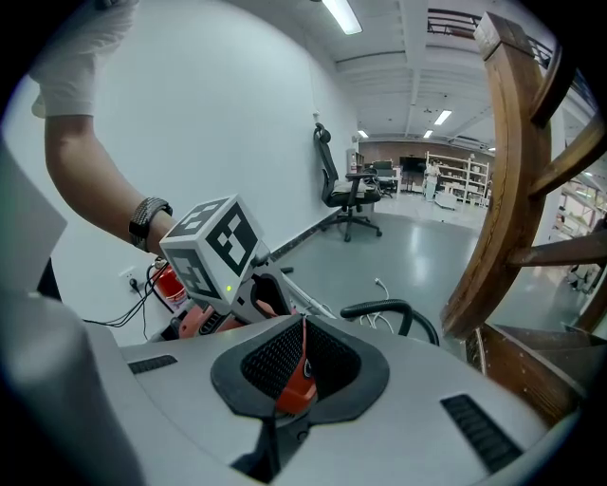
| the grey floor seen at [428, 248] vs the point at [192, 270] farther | The grey floor seen at [428, 248]. |
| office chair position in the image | [342, 195] |
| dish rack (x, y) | Not in view. |
